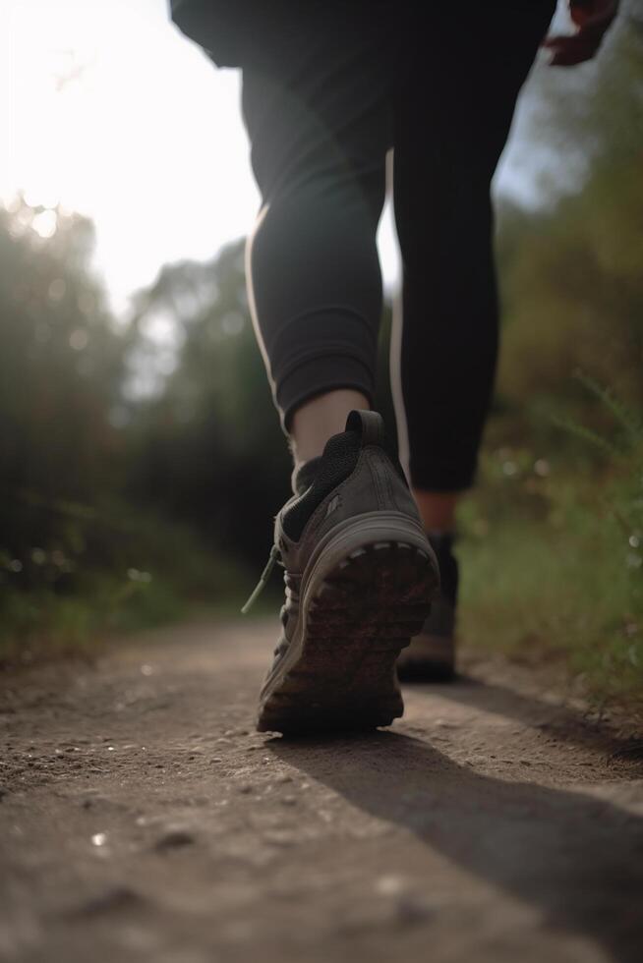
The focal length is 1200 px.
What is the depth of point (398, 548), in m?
0.792
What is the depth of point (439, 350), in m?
1.090
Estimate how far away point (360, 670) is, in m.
0.852
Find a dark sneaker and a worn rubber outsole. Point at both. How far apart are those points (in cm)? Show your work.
Dark sneaker: pixel (348, 588), depth ≈ 80.0 cm
Worn rubber outsole: pixel (351, 641), depth ≈ 82.9 cm
Gap across the image ≈ 3.9 cm
Depth gap = 82.9 - 80.0 = 2.9 cm
Distance = √(gap across the image² + depth gap²) = √(3.9² + 2.9²) = 4.9 cm
